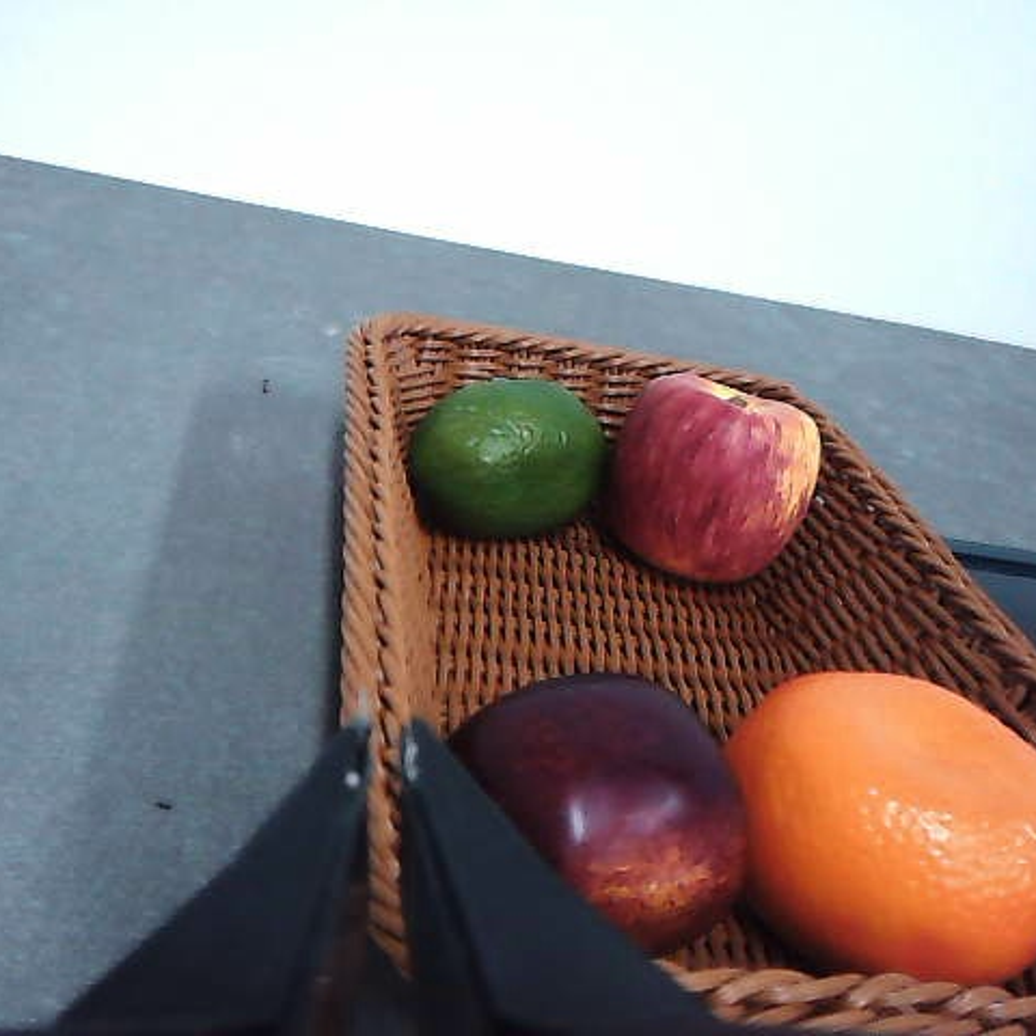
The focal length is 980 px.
Query: Based on the image, is the green fruit at 508,454 more than 4 inches across? Reply YES or NO.
Result: NO
Query: Is a gripper opening of 2 inches too small to fit around the red-yellow apple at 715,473? Reply YES or NO.
Result: YES
Query: Is the basket at 456,620 at a smaller or larger distance from the camera than the orange at 901,810? Say closer or farther.
Result: farther
Query: Which is true of the orange at 901,810 compared with the red-yellow apple: it is farther from the camera, or it is closer to the camera?
Result: closer
Query: Is the green fruit at 508,454 closer to the camera or farther from it than the orange at 901,810?
Result: farther
